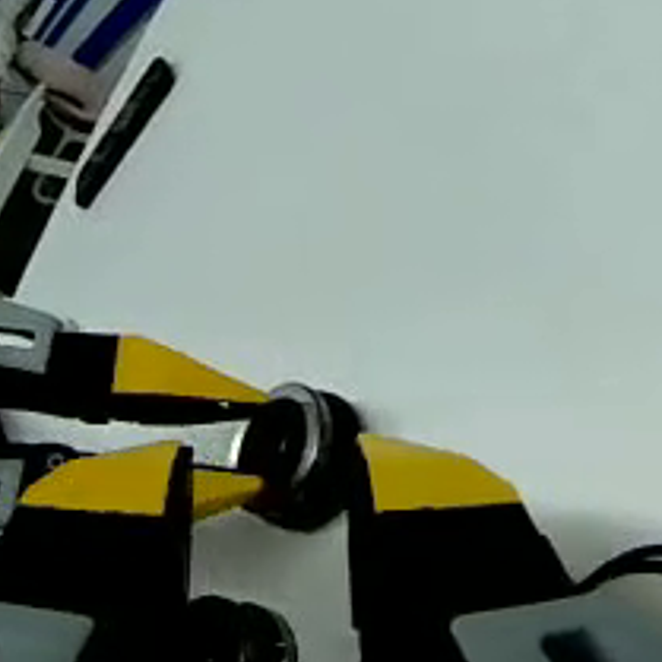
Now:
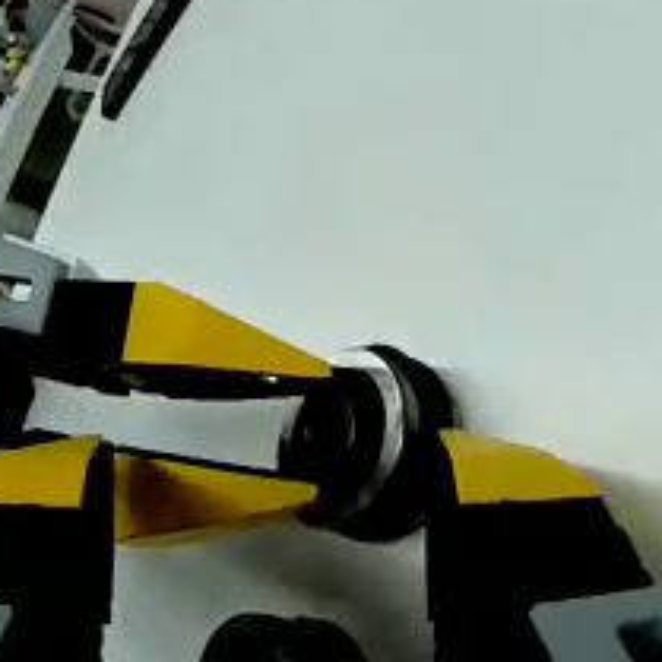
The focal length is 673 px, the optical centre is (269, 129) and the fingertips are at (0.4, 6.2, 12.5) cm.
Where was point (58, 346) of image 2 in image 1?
[57, 382]
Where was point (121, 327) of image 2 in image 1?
[111, 368]
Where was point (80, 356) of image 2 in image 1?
[77, 389]
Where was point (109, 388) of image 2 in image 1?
[90, 417]
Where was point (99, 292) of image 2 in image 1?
[91, 342]
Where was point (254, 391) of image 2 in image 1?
[208, 416]
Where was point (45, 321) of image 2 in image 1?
[47, 363]
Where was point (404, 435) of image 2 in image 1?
[319, 449]
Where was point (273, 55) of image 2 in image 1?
[235, 158]
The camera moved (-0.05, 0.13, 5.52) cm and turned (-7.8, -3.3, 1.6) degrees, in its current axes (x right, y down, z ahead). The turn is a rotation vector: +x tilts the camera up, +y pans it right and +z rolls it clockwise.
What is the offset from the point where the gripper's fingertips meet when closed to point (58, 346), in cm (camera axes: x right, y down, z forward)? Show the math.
In image 1: (57, 382)
Lens distortion: too large to triangulate
Depth by eye ≈ 14.7 cm
Right of the camera ≈ -5.0 cm
Down from the camera ≈ 5.1 cm
From the fingertips = (right, down, depth) - fingertips = (-5.0, 5.1, 14.7) - (0.4, 6.2, 12.5) = (-5.4, -1.1, 2.2) cm
Would the fingertips close on that exact spot? no
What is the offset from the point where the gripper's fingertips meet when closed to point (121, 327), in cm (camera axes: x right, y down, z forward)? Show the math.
In image 1: (111, 368)
Lens distortion: too large to triangulate
Depth by eye ≈ 14.6 cm
Right of the camera ≈ -3.4 cm
Down from the camera ≈ 4.5 cm
From the fingertips = (right, down, depth) - fingertips = (-3.4, 4.5, 14.6) - (0.4, 6.2, 12.5) = (-3.8, -1.7, 2.1) cm
Would the fingertips close on that exact spot? no
